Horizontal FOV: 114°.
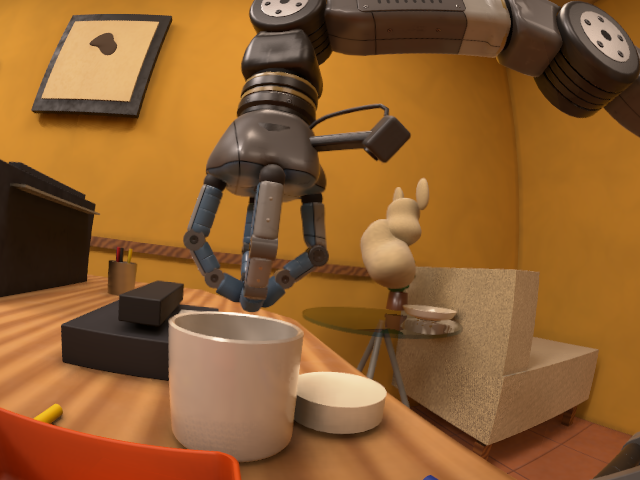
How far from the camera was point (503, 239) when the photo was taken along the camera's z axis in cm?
218.0

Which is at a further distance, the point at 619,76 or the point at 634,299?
the point at 634,299

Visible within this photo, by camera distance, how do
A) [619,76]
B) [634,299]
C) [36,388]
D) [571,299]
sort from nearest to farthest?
1. [619,76]
2. [36,388]
3. [634,299]
4. [571,299]

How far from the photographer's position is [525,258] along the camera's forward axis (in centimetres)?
215.3

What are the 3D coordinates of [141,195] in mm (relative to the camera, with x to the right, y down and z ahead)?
(-918, -229, 1471)

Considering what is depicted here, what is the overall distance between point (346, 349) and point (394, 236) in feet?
2.563

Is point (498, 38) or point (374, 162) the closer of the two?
point (498, 38)

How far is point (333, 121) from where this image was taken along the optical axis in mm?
1806

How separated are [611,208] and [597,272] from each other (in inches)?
16.63

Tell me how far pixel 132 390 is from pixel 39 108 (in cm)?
191.7

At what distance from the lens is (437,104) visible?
2057mm

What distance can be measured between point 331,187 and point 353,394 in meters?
1.591

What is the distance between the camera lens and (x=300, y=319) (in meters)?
1.689

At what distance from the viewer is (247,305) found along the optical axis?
0.648 feet

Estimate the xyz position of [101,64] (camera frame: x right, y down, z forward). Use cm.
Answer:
(-122.4, -98.3, 132.1)

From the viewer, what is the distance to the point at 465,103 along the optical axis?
2148 millimetres

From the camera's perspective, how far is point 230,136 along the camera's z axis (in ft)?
0.637

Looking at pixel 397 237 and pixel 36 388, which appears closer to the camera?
pixel 36 388

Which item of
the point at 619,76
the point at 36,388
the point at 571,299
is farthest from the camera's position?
the point at 571,299

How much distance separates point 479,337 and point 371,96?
1536 mm

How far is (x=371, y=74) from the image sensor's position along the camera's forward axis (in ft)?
6.259

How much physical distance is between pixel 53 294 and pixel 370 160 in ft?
5.592

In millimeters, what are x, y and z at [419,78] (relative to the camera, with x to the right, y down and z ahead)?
(711, -1155, 2027)
